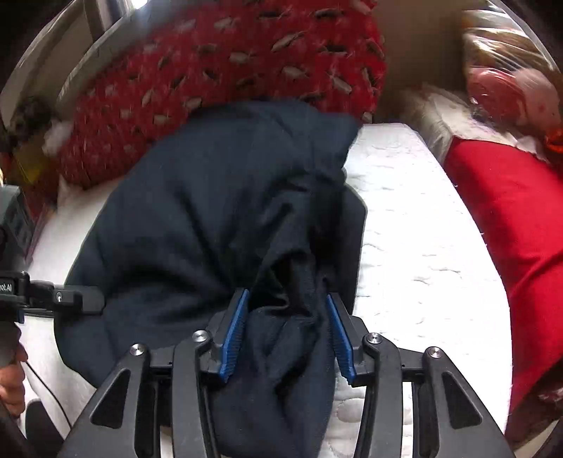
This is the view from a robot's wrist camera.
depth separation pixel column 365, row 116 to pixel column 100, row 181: 87 mm.
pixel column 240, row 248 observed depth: 134 mm.
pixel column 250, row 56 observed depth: 297 mm.
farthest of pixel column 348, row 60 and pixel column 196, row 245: Pixel column 348, row 60.
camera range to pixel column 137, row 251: 141 mm.
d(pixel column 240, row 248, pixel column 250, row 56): 385 mm.
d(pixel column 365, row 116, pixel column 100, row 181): 726 mm.
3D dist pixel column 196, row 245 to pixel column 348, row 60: 413 mm.
